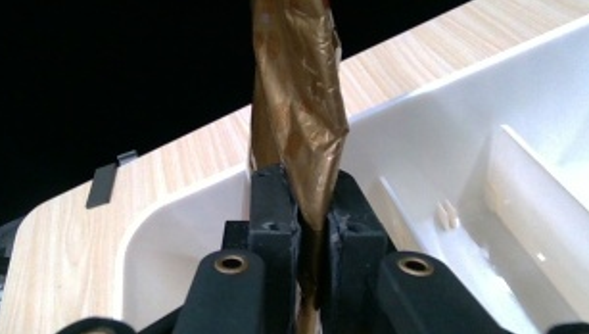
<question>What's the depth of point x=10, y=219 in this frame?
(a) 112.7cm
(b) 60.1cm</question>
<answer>a</answer>
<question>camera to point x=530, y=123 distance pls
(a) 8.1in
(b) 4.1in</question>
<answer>a</answer>
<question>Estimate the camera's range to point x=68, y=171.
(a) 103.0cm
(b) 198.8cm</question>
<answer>a</answer>
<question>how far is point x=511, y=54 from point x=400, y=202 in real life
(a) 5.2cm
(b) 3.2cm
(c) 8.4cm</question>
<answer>c</answer>
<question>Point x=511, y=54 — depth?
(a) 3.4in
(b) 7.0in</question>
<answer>b</answer>
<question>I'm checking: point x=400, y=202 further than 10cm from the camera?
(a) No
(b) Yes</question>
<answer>b</answer>
